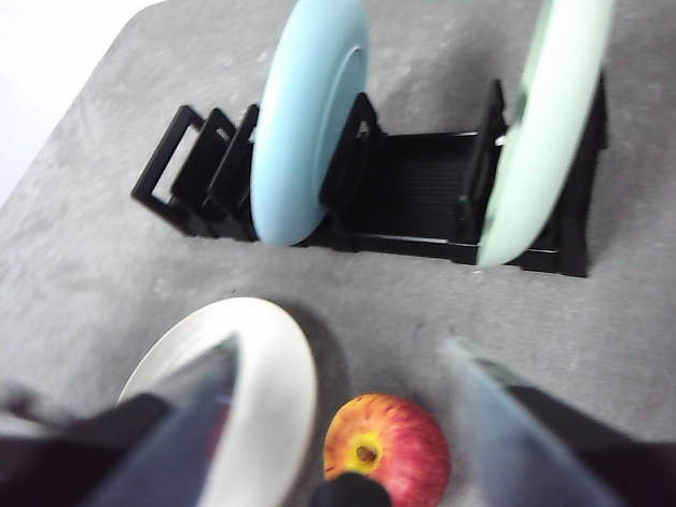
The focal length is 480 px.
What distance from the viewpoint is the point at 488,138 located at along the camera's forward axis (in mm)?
341

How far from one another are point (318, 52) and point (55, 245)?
53.2cm

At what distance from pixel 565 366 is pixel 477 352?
0.219 metres

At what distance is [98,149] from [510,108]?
0.596 m

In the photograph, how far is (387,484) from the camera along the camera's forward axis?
0.257 m

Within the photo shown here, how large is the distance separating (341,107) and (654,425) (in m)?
0.279

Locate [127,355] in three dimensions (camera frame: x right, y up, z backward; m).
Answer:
(-0.210, -0.102, -0.491)

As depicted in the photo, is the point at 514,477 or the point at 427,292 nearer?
the point at 514,477

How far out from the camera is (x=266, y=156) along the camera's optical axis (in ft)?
0.949

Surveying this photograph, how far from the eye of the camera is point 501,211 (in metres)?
0.228

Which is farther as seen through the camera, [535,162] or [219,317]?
[219,317]

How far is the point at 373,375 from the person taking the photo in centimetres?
35.9

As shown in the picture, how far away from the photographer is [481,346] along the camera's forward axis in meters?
0.333

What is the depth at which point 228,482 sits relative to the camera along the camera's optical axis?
367 millimetres

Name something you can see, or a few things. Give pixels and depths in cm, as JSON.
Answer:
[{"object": "apple", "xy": [395, 450], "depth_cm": 26.1}, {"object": "pale green plate", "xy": [541, 125], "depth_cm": 20.8}, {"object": "blue plate", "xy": [309, 114], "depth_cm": 29.2}, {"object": "rack", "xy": [410, 201], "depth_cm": 41.5}]

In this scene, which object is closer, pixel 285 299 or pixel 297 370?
pixel 297 370

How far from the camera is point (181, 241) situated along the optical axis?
0.539 metres

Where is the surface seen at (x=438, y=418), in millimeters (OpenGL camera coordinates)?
(67, -110, -324)
